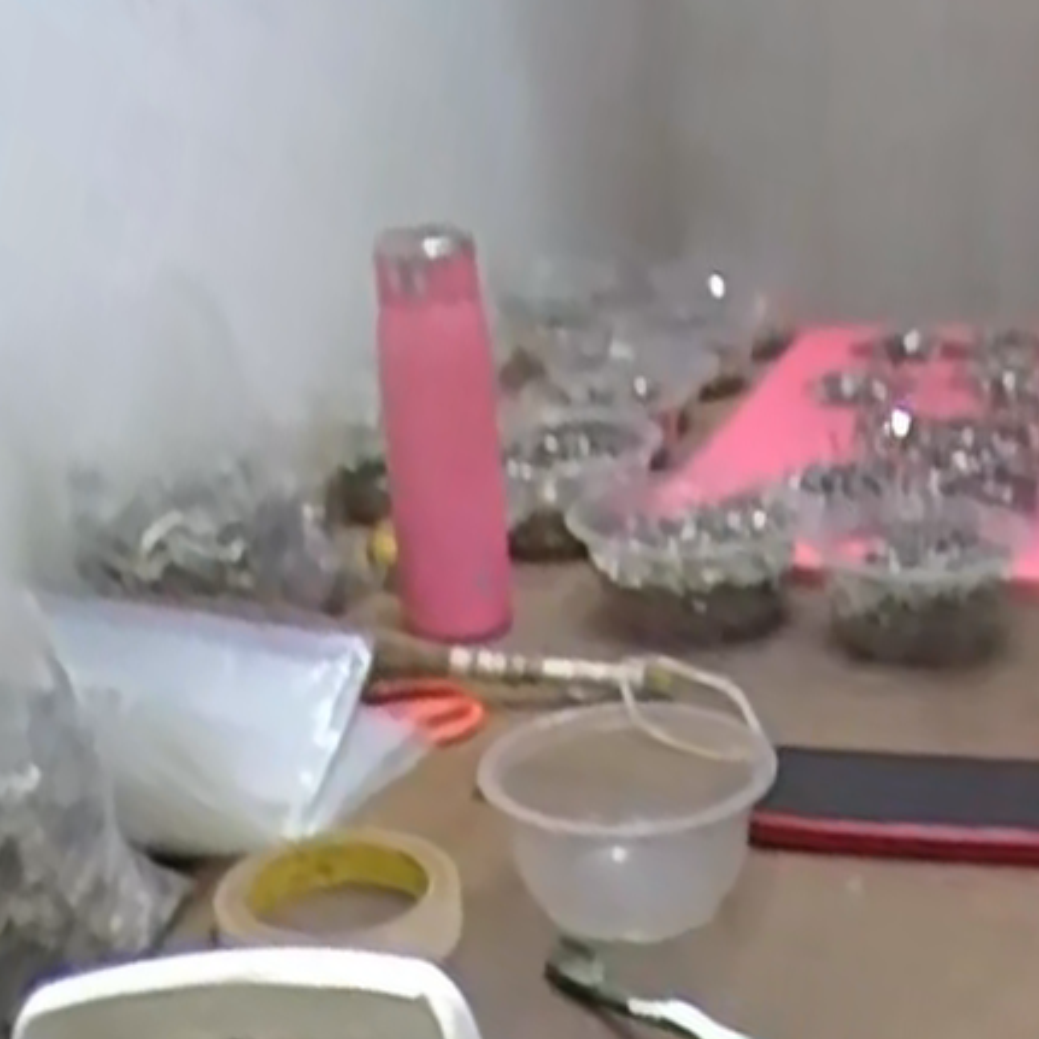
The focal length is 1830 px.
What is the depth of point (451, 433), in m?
0.976
